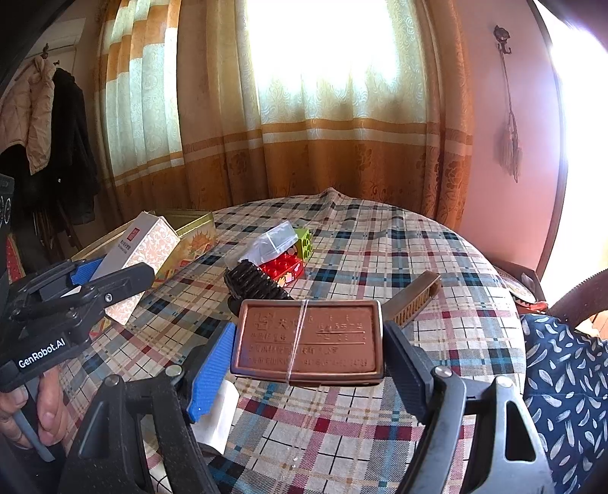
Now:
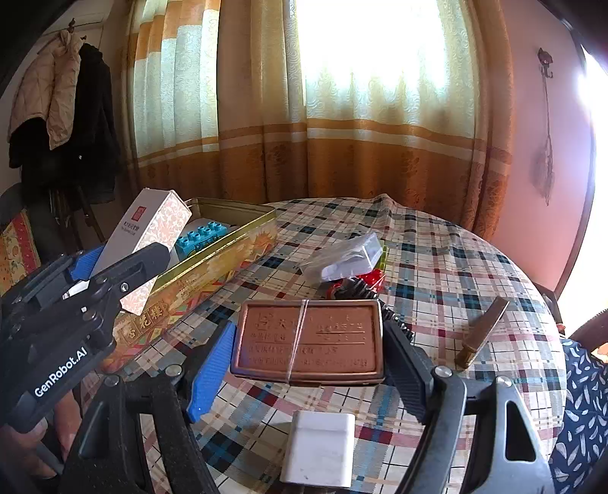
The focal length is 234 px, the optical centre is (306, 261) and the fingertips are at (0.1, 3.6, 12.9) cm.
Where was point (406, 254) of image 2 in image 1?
[339, 241]
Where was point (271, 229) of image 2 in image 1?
[208, 230]
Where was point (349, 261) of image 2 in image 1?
[257, 249]
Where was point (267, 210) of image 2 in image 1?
[207, 213]
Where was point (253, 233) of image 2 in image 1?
[190, 234]
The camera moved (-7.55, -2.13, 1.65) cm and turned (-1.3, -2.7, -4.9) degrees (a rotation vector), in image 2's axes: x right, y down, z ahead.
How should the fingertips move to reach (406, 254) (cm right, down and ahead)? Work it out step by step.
In image 1: (339, 241)
Lens distortion: too large to triangulate
Depth ≈ 30.4 cm
Right of the camera ≈ 13.8 cm
Down from the camera ≈ -0.9 cm
Offset = (right, down, depth) − fingertips = (13.8, -0.9, 30.4) − (0.1, 3.6, 12.9) = (13.7, -4.5, 17.5) cm
Between the fingers? no
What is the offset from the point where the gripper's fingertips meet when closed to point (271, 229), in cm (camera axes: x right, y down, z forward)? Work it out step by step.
In image 1: (208, 230)
Lens distortion: too large to triangulate
Depth ≈ 30.5 cm
Right of the camera = (x − centre x) × depth / focal length = (271 − 306) × 30.5 / 234 = -4.6 cm
Down from the camera = (y − centre y) × depth / focal length = (229 − 261) × 30.5 / 234 = -4.2 cm
Offset = (right, down, depth) − fingertips = (-4.6, -4.2, 30.5) − (0.1, 3.6, 12.9) = (-4.7, -7.8, 17.6) cm
Between the fingers? no
